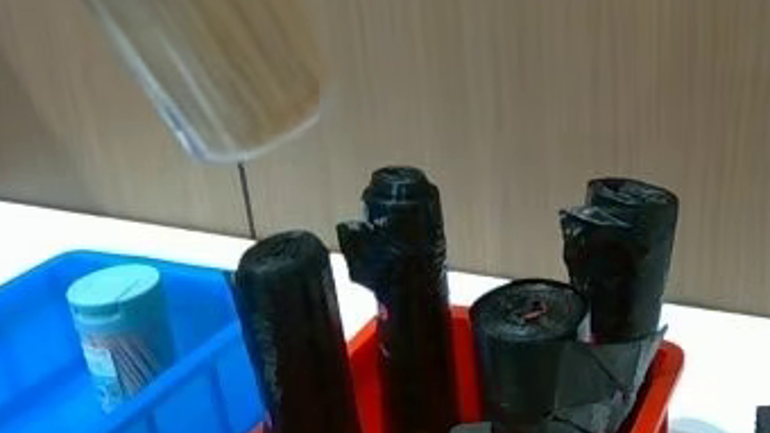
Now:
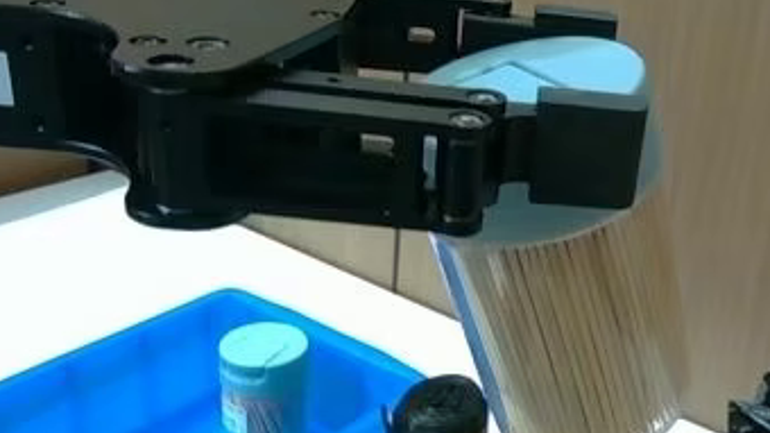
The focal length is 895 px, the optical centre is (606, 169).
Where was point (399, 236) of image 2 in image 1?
[246, 181]
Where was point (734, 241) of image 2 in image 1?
[562, 105]
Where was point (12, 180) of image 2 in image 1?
out of view
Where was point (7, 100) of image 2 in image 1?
out of view
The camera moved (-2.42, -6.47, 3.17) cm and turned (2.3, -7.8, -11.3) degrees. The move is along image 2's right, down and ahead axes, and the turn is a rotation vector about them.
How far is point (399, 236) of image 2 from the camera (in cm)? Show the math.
Same point in image 1: (246, 181)
Lens distortion: small
Corrected for the turn = (246, 181) rotated by (-2.3, 7.8, 11.3) degrees = (381, 159)
Parallax in y = 159 - 236 = -77 px
Pixels from centre = 159 - 169 = -10 px
Depth = (focal length × move down - pixels from centre × move ahead) / parallax = (895 × (-6.47) - (-10) × 3.17) / (-77) = (-5790.65 - (-31.7)) / (-77) = -5758.95 / (-77) = 74.8 cm
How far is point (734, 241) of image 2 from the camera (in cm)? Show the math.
Same point in image 1: (562, 105)
Lens distortion: small
Corrected for the turn = (562, 105) rotated by (-2.3, 7.8, 11.3) degrees = (693, 145)
Parallax in y = 145 - 241 = -96 px
Pixels from centre = 145 - 169 = -24 px
Depth = (focal length × move down - pixels from centre × move ahead) / parallax = (895 × (-6.47) - (-24) × 3.17) / (-96) = (-5790.65 - (-76.08)) / (-96) = -5714.57 / (-96) = 59.5 cm
